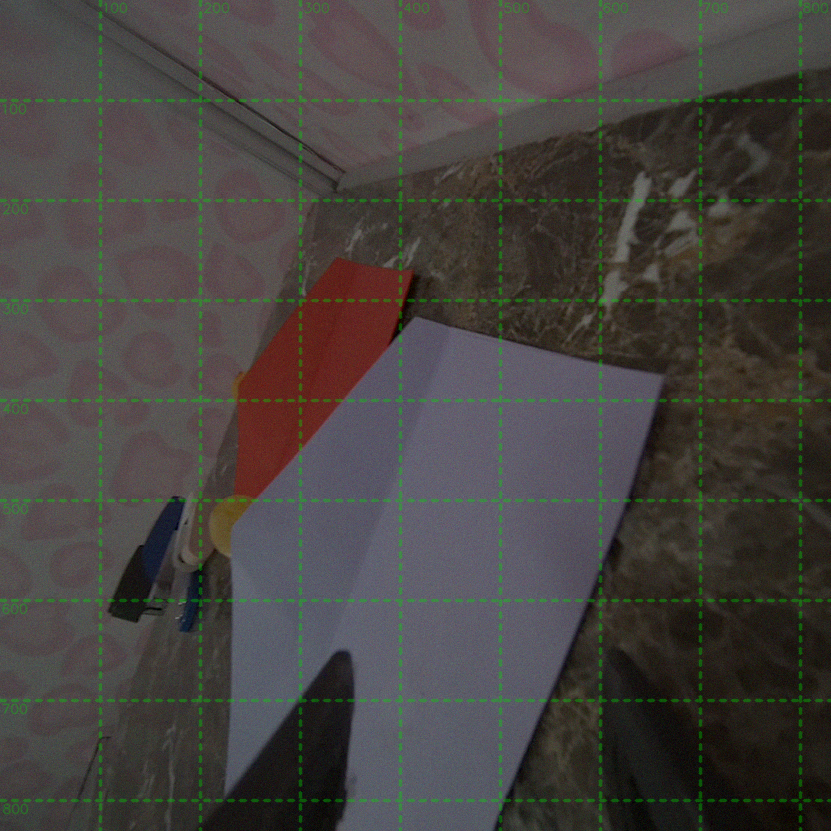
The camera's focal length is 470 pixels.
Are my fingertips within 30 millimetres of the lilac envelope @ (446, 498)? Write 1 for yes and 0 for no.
0
